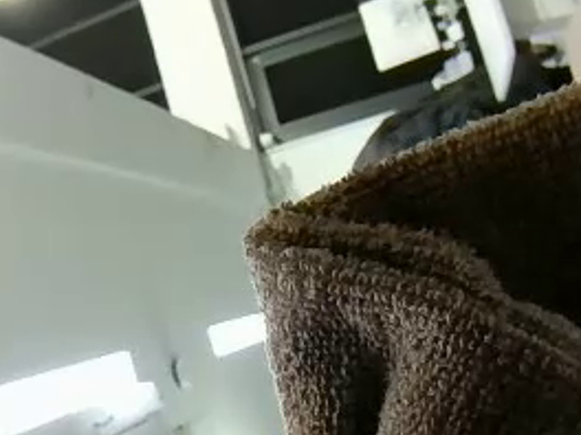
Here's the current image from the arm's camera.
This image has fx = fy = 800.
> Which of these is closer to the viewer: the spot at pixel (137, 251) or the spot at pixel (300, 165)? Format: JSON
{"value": "spot at pixel (137, 251)"}
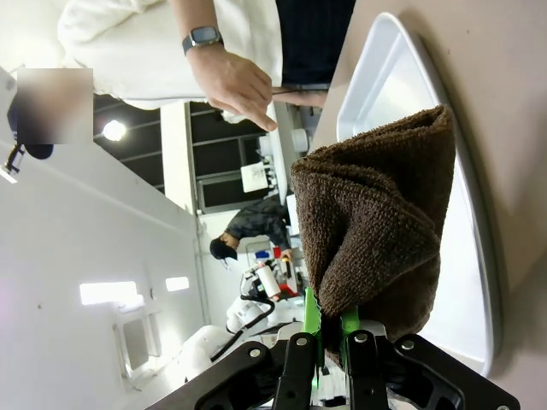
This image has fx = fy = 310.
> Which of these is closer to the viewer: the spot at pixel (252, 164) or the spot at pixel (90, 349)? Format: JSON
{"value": "spot at pixel (90, 349)"}
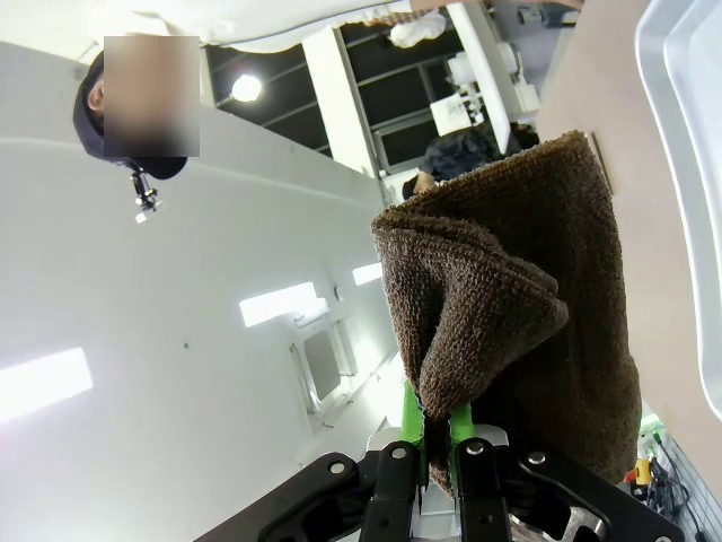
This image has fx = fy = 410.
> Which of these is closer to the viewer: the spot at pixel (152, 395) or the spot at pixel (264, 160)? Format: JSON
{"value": "spot at pixel (152, 395)"}
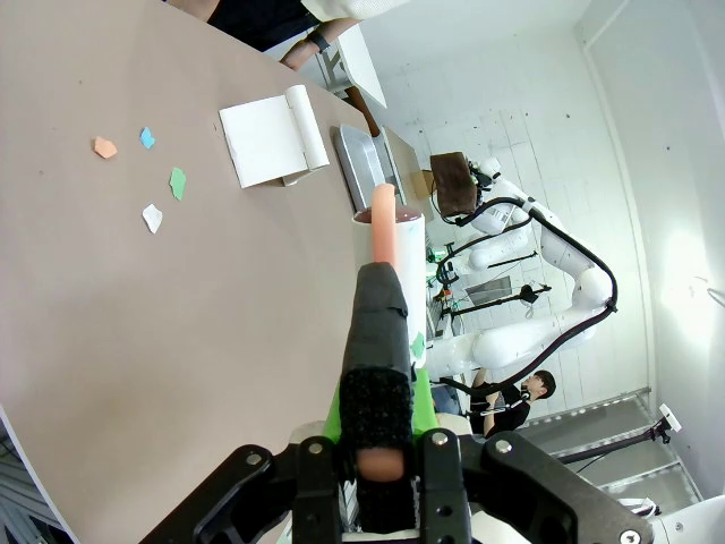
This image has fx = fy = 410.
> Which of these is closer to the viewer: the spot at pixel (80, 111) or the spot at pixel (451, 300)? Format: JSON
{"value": "spot at pixel (80, 111)"}
